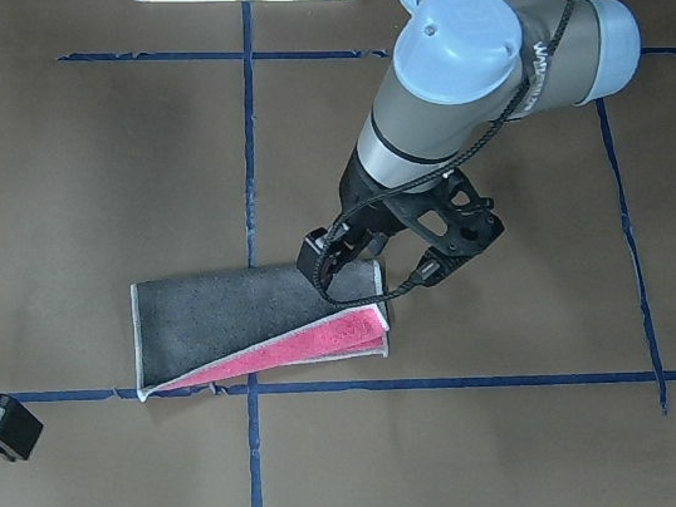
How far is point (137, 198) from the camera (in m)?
0.915
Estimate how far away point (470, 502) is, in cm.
80.0
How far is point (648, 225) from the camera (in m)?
0.926
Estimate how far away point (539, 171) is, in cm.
95.1
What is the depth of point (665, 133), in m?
0.975
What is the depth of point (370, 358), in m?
0.849
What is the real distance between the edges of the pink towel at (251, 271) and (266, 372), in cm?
10.8
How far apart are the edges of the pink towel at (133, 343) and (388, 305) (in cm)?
25.2
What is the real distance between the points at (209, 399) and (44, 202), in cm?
28.1
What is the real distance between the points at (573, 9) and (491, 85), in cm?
8.7
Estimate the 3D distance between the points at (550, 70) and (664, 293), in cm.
38.6
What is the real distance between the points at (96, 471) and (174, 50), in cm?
48.2
